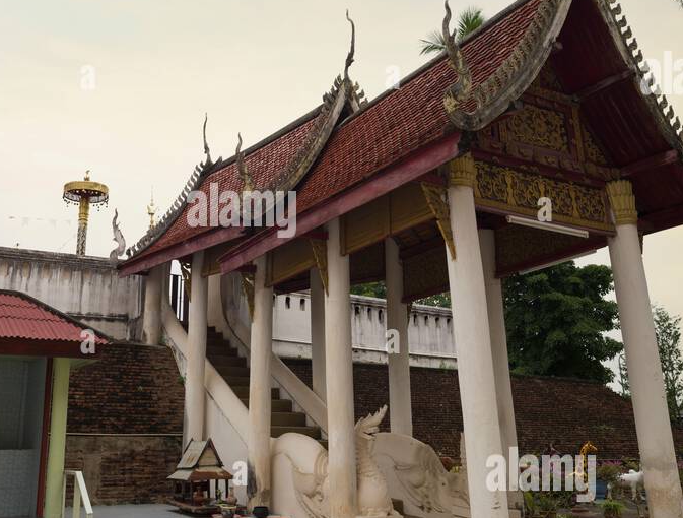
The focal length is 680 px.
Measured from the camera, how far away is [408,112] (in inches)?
374

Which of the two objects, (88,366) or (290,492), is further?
(88,366)

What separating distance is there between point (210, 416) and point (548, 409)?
12.1 metres

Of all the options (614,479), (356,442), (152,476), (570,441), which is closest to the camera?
(356,442)

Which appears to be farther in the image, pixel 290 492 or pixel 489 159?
pixel 290 492

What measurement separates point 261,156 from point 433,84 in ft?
18.6

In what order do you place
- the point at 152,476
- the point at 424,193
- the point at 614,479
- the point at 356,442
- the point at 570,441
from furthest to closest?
the point at 570,441, the point at 614,479, the point at 152,476, the point at 356,442, the point at 424,193

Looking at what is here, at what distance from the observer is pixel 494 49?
352 inches

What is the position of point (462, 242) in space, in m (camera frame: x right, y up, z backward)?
(1.30, 0.19, -7.78)

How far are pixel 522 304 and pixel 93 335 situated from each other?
21263mm

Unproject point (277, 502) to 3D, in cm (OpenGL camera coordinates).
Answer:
(-102, -379, -1051)

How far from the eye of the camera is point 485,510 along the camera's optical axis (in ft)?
23.4

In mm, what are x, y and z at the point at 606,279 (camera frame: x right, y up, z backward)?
(9903, -785, -27558)

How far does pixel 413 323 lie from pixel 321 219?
11.9 m

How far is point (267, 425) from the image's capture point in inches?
428

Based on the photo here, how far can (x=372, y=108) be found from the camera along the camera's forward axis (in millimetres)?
11297

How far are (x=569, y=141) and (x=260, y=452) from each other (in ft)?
21.1

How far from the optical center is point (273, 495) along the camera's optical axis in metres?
10.6

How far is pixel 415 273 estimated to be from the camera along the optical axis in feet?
41.9

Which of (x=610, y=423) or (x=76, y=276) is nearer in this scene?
(x=76, y=276)

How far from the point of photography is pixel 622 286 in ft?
31.4

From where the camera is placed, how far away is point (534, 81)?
30.2 ft

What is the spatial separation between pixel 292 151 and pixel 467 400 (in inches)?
288
